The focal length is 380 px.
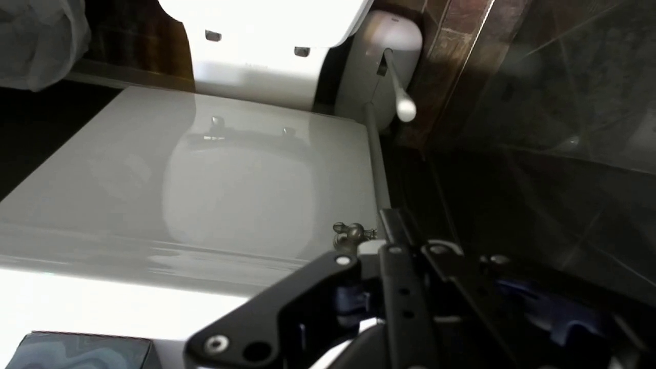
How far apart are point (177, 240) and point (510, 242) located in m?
0.61

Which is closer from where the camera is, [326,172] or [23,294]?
[23,294]

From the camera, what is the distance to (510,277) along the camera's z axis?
0.11 m

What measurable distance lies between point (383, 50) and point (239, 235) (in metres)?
0.59

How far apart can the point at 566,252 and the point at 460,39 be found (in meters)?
0.47

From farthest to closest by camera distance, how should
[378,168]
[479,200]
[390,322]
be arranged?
[479,200] → [378,168] → [390,322]

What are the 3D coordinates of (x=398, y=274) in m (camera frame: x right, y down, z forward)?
(0.019, 0.025, 0.105)

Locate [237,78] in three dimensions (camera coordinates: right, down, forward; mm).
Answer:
(-157, -181, 631)

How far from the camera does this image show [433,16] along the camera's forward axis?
0.79 meters

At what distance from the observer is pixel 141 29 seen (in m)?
0.93

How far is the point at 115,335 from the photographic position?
0.36 meters

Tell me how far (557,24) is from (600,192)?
396mm

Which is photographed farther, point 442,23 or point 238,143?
point 442,23

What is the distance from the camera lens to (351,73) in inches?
34.51

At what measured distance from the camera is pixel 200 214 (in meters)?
0.42

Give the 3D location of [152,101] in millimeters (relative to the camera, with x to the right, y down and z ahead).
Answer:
(-272, -131, 578)

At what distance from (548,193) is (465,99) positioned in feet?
0.98

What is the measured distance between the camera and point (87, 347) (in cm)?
34.5

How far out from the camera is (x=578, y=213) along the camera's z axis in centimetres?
83.5

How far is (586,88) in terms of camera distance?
3.093ft

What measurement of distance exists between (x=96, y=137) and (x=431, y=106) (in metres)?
0.66

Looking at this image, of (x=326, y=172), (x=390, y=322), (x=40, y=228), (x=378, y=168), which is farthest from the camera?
(x=378, y=168)

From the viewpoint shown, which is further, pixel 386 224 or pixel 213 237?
pixel 213 237
